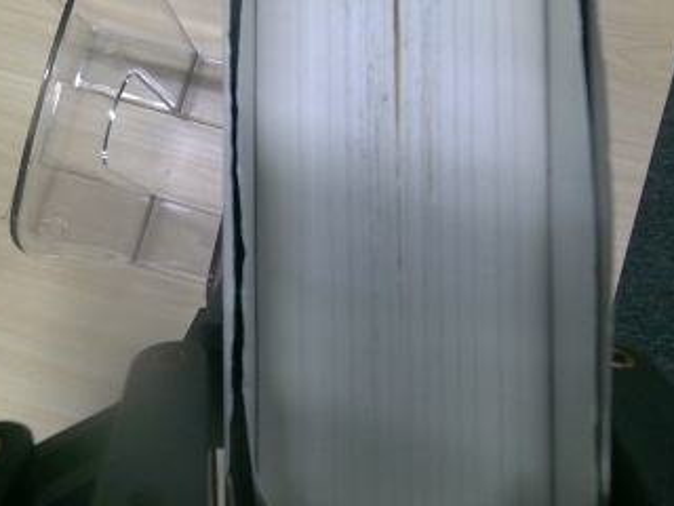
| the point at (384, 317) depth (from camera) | 6 centimeters |
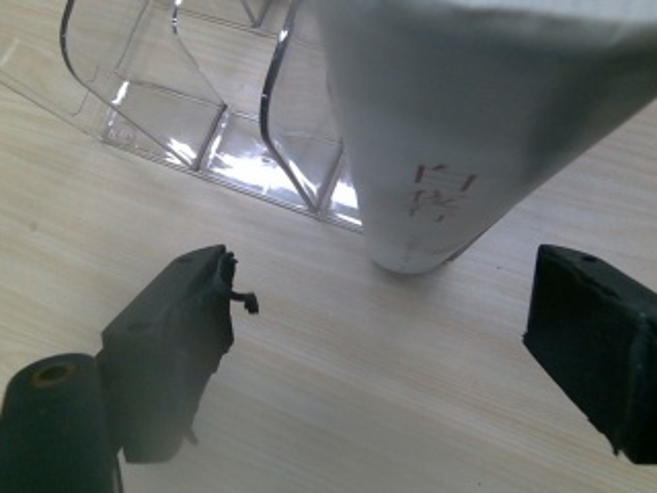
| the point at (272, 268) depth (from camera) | 26 centimeters |
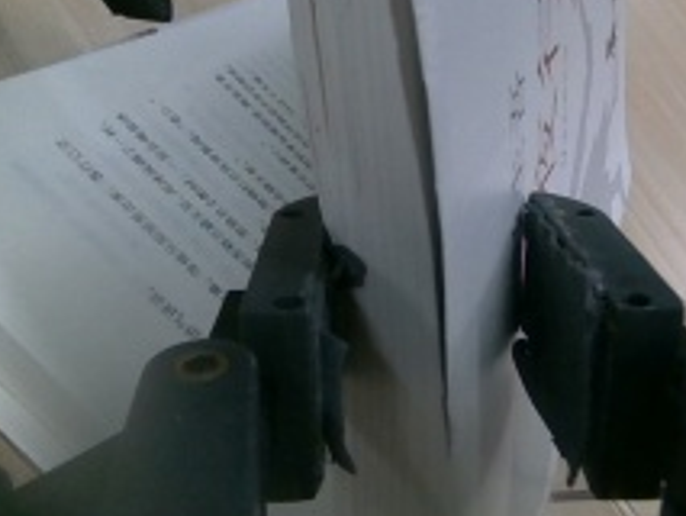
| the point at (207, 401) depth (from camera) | 6 centimeters |
